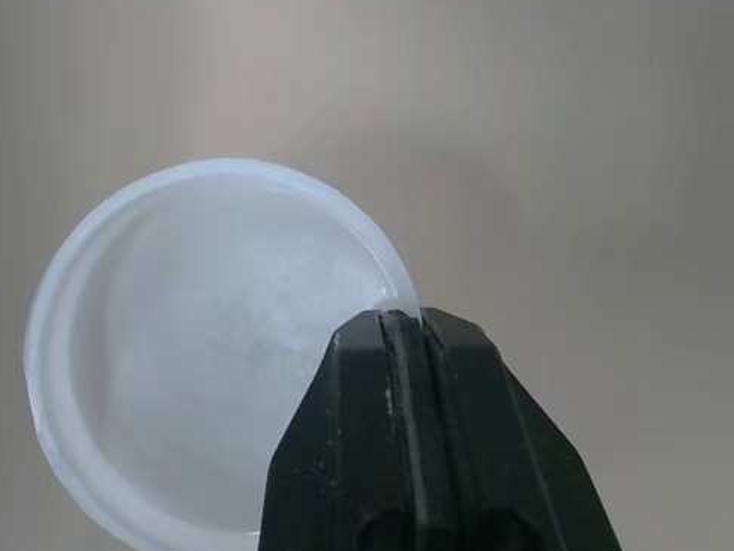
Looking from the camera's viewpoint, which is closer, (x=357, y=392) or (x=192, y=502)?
(x=357, y=392)

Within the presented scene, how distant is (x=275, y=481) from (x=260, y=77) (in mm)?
89

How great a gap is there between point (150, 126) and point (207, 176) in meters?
0.025

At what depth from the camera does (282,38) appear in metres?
0.124

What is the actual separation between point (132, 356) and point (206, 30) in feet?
0.230

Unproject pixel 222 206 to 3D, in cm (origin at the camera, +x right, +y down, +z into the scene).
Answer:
(-2.6, -1.2, 10.4)

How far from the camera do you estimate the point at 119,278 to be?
0.338 ft

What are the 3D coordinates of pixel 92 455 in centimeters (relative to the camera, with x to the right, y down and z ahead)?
(-4.6, 3.0, 9.6)

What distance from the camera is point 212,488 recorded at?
0.099 m

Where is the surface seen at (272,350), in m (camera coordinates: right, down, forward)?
(-0.017, 0.014, 0.106)

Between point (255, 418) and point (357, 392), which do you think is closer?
point (357, 392)

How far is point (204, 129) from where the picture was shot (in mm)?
118

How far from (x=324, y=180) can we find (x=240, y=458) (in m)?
0.054

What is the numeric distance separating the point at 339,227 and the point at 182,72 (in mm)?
51

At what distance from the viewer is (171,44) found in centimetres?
12.3

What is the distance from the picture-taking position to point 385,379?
0.070 m

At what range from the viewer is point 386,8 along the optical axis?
126mm

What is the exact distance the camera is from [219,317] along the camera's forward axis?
10.7cm

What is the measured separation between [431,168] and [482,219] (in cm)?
1.4

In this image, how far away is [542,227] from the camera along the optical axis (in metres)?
0.117
